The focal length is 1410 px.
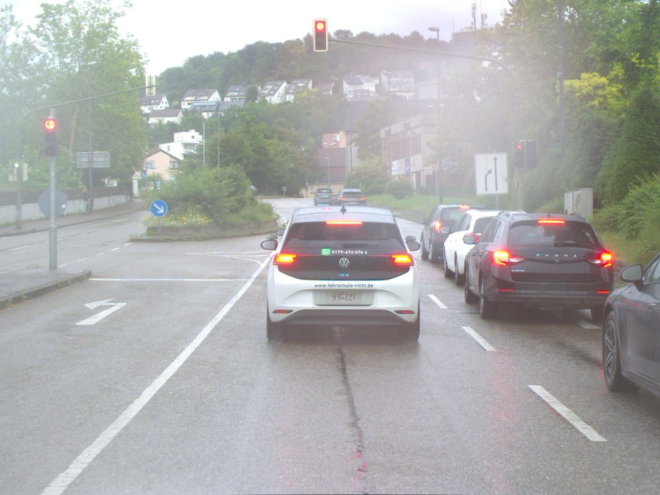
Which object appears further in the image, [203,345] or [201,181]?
[201,181]

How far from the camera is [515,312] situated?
18675 millimetres

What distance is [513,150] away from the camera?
5401 centimetres

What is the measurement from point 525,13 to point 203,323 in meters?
53.7

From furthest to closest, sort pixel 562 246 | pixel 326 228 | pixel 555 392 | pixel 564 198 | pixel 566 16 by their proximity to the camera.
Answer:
1. pixel 566 16
2. pixel 564 198
3. pixel 562 246
4. pixel 326 228
5. pixel 555 392

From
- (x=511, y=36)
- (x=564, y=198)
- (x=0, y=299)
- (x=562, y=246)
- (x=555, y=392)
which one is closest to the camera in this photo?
(x=555, y=392)

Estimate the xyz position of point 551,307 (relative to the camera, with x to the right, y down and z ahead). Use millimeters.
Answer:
(2981, 806, 18978)

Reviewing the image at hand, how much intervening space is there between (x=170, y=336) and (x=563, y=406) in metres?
6.75

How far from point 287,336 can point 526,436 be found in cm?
618

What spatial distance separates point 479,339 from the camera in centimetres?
1686

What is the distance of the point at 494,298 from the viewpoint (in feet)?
64.7

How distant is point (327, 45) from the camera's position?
4231 cm

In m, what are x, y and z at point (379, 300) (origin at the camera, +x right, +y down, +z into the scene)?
(0.54, 0.58, 15.36)

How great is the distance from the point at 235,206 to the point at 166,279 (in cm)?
2323

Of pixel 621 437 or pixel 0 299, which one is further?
pixel 0 299

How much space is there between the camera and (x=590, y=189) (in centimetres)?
4222

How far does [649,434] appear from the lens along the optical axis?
32.6 ft

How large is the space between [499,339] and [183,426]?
23.9 ft

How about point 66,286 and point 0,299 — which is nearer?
point 0,299

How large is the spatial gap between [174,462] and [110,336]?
26.9 feet

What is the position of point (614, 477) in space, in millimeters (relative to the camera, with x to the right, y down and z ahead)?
(1660, 1338, 8255)

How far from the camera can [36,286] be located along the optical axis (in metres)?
24.0

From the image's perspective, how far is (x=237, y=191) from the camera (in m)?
51.7
